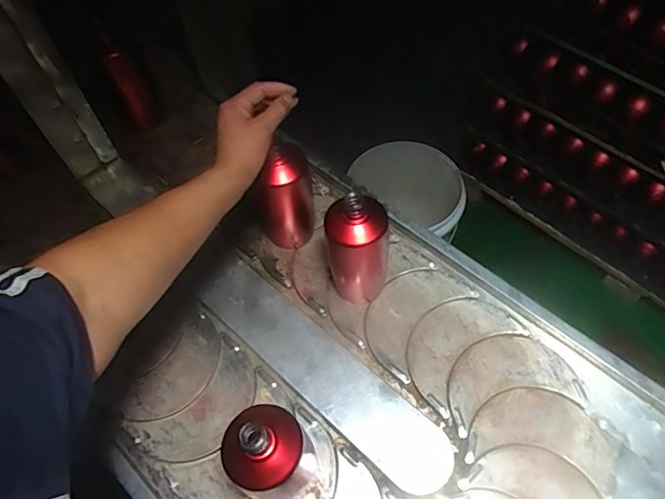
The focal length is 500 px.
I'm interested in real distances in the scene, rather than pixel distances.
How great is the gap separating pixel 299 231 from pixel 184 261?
30.6cm

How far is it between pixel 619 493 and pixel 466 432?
0.628 feet

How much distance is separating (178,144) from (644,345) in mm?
1370

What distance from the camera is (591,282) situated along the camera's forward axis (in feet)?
4.738

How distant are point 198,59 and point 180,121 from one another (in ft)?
1.584

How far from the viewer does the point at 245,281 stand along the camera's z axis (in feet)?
2.483

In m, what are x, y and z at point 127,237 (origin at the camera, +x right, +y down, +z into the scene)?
(-0.174, -0.010, 0.434)

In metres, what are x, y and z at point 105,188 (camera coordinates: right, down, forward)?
(-0.392, -0.106, 0.888)

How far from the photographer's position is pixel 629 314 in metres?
1.411

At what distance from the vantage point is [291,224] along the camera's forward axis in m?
0.744

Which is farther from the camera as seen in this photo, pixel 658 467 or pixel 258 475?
pixel 658 467

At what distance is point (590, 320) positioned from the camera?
147.7cm

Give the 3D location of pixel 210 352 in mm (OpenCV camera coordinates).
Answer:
(-171, 146, 718)

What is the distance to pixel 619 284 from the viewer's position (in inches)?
54.98

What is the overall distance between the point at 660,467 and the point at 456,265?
0.364 m

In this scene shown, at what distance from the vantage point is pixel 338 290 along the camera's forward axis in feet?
2.457

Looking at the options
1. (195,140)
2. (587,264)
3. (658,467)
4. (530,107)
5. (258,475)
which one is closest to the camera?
(258,475)

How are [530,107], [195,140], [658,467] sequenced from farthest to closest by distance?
1. [530,107]
2. [195,140]
3. [658,467]

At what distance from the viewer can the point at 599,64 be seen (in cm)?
109.9

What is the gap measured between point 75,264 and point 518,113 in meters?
1.211

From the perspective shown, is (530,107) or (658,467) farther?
(530,107)

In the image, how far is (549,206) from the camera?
4.788 feet

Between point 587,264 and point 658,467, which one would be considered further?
point 587,264
